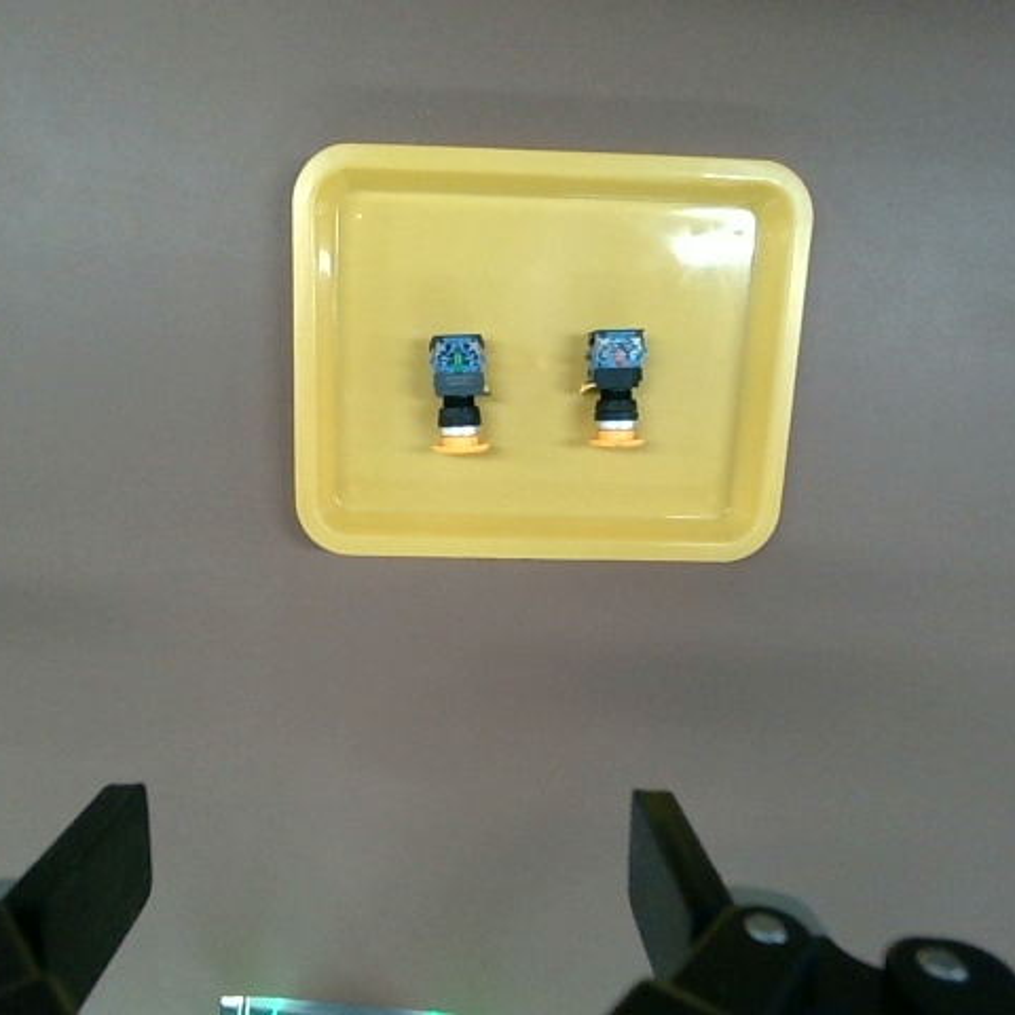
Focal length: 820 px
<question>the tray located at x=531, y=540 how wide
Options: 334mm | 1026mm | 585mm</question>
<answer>334mm</answer>
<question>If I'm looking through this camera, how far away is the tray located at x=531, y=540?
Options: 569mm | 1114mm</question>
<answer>569mm</answer>
